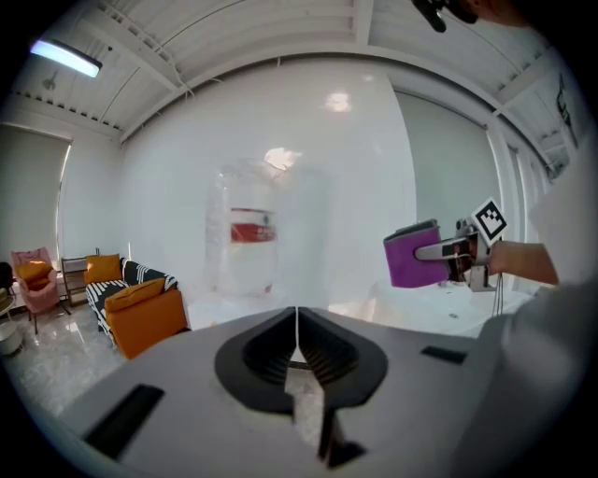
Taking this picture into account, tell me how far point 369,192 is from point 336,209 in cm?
23.4

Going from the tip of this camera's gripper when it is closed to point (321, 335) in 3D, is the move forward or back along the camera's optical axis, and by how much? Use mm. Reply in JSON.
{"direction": "back", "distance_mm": 33}

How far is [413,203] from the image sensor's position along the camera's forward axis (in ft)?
2.432

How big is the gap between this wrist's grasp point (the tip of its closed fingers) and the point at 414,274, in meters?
0.258

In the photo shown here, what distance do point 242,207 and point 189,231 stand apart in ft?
3.166

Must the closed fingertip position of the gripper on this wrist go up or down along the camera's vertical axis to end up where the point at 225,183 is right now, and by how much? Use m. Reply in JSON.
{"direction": "up", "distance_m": 0.223}

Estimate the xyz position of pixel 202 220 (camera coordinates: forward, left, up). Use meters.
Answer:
(0.985, 0.743, 0.144)

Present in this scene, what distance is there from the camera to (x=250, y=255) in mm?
429

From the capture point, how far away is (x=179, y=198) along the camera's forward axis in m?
1.027

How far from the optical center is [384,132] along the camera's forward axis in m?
0.743

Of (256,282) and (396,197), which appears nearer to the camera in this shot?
(256,282)

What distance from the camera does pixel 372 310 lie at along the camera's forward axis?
2.620 feet

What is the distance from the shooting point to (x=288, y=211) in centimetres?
87.0

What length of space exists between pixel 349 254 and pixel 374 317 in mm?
467

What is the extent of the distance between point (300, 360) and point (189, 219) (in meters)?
1.459

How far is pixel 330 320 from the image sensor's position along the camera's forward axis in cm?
8.3

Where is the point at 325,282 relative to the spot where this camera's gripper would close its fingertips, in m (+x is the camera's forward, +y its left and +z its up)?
(0.741, -0.172, -0.219)

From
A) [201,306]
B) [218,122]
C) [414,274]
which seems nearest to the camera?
[414,274]

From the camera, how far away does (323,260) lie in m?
0.847

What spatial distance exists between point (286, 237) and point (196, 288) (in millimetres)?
923

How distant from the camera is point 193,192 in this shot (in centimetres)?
99.5

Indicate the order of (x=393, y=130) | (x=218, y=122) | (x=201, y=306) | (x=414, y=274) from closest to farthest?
(x=414, y=274)
(x=201, y=306)
(x=393, y=130)
(x=218, y=122)

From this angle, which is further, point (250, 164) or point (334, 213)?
point (334, 213)

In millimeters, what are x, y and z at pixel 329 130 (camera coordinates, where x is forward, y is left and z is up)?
(804, -221, 740)

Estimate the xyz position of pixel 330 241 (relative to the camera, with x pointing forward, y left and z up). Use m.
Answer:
(0.837, -0.202, -0.014)

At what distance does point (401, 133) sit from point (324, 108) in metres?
0.580
